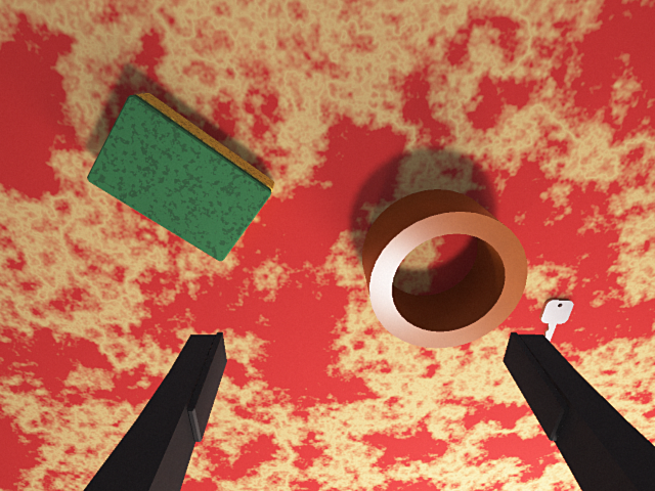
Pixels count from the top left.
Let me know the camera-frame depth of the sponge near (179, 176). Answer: Measured from the camera, the sponge near (179, 176) is 23.9cm away.
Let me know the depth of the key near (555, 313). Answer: Measured from the camera, the key near (555, 313) is 31.8cm away.
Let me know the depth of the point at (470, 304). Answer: Measured from the camera, the point at (470, 304) is 28.1cm away.
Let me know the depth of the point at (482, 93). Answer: Measured from the camera, the point at (482, 93) is 24.7cm away.
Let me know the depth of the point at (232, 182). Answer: Measured from the camera, the point at (232, 182) is 24.2cm away.
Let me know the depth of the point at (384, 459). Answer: Measured from the camera, the point at (384, 459) is 39.7cm away.
